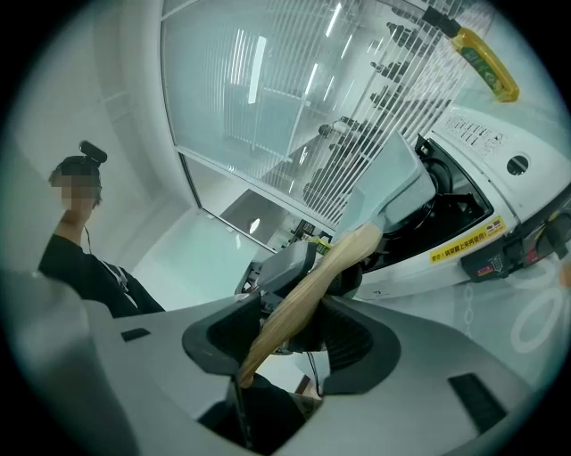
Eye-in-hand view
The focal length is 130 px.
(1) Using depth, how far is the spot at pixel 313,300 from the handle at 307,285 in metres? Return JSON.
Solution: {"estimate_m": 0.013}
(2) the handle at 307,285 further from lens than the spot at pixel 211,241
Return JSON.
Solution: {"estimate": false}
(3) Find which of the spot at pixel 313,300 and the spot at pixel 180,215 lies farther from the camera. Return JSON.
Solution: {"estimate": "spot at pixel 180,215"}
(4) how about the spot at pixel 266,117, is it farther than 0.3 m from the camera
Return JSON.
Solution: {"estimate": true}
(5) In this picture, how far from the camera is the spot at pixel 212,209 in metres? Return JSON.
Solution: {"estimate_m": 1.771}
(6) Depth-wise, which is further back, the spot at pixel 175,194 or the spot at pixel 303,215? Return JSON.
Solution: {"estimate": "spot at pixel 175,194"}
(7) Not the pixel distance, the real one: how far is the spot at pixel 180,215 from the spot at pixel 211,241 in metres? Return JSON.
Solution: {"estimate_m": 0.641}
